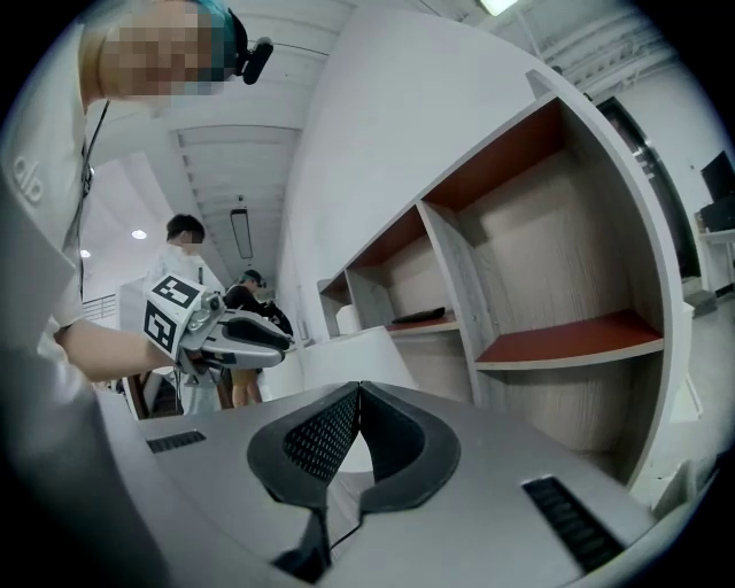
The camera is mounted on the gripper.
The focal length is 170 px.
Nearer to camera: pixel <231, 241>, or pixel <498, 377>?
pixel <498, 377>

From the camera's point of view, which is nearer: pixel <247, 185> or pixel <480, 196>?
pixel <480, 196>

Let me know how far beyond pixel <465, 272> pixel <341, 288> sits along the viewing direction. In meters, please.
0.515 m

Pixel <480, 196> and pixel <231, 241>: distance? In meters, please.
3.510 m

